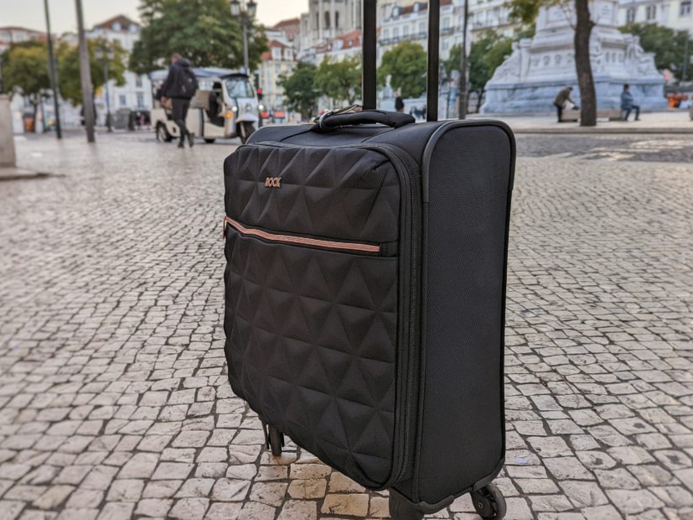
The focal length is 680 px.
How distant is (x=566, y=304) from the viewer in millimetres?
4153

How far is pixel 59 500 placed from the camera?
219cm

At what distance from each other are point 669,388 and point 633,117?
3819 cm

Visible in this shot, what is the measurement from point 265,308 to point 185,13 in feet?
161

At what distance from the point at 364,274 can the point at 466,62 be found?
30.1m

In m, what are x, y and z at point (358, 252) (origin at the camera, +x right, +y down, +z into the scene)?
(0.03, -0.02, 1.68)

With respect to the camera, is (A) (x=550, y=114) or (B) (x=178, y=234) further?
(A) (x=550, y=114)

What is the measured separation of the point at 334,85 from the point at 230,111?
6037 centimetres

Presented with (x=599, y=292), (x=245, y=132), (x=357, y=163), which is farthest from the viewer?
(x=245, y=132)

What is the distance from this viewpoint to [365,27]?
2558mm

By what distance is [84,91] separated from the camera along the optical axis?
878 inches

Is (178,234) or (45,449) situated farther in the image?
(178,234)

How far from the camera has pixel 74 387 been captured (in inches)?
122

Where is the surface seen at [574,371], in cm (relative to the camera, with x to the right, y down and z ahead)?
(106, 51, 313)

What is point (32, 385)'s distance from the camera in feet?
10.3

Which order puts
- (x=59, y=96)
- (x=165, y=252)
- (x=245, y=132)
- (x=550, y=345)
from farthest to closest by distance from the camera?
(x=59, y=96) → (x=245, y=132) → (x=165, y=252) → (x=550, y=345)

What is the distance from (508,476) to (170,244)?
4565mm

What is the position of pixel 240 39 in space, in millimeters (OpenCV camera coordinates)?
(-7243, -15150, 46479)

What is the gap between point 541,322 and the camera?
3840 millimetres

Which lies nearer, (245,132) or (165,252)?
(165,252)

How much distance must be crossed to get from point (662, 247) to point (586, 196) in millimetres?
2920

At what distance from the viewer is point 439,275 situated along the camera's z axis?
172 centimetres

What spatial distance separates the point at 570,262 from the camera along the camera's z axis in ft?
17.2
